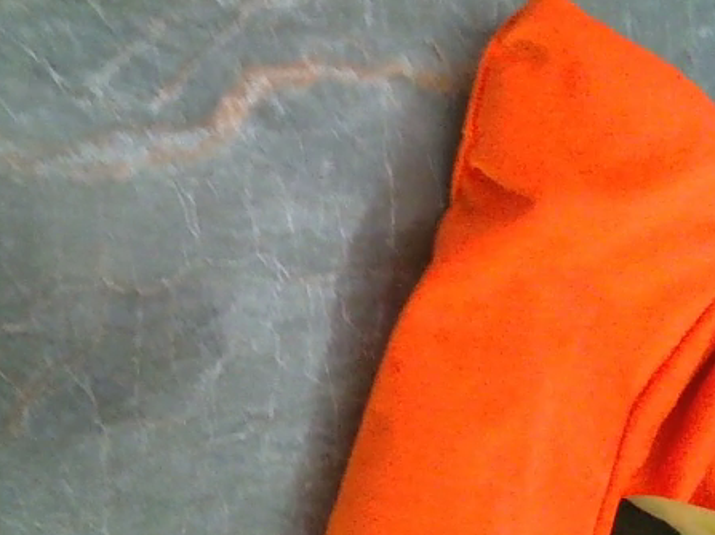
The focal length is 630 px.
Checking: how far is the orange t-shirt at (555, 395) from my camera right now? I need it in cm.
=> 17.8 centimeters.
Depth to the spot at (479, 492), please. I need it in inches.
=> 6.6 inches.
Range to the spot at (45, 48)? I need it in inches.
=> 5.0 inches.
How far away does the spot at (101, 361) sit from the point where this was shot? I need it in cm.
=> 13.7 centimeters.
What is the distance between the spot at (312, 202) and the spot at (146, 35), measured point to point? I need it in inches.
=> 2.2 inches.
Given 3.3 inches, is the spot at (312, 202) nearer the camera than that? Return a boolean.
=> False
